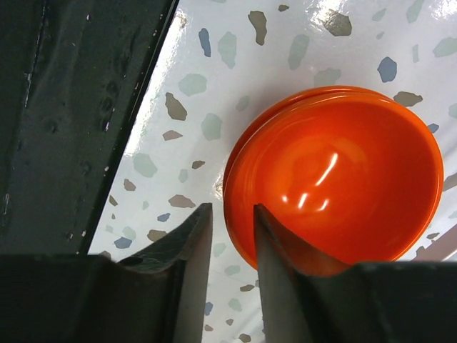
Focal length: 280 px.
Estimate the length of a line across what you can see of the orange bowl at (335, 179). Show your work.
Real span ≈ 11.1 cm
Edge pixels: (224, 181), (443, 169)
Span in the image = √((443 - 224)² + (181 - 169)²) = 219 px
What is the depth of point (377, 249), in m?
0.165
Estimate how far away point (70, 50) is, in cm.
16.9
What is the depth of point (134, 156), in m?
0.205
